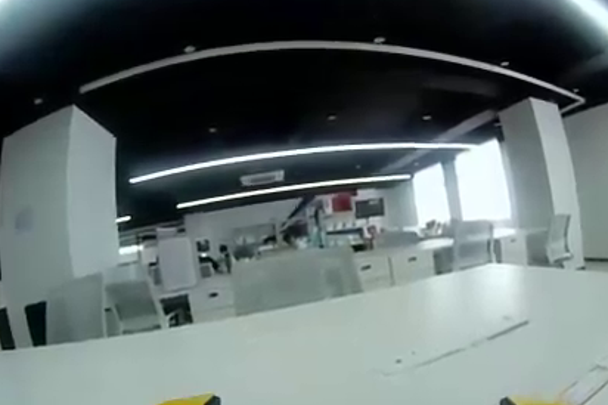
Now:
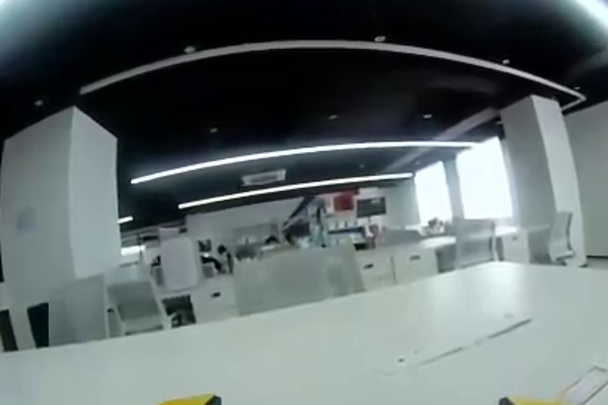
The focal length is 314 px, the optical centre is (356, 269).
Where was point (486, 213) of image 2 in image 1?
[484, 215]
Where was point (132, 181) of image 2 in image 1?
[130, 180]
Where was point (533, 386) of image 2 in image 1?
[532, 386]
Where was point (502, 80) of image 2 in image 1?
[501, 82]
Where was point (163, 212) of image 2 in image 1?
[161, 211]
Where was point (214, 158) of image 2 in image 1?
[213, 158]
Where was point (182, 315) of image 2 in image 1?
[179, 315]
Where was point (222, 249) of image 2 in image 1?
[222, 248]
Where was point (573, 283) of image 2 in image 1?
[570, 285]
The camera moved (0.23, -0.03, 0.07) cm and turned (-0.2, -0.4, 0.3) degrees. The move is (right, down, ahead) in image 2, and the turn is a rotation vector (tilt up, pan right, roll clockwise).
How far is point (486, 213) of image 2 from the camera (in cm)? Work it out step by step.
In image 1: (484, 215)
Lens distortion: too large to triangulate
Depth ≈ 478.4 cm
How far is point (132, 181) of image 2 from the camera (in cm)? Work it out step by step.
In image 1: (130, 180)
Lens distortion: too large to triangulate
Depth ≈ 388.5 cm
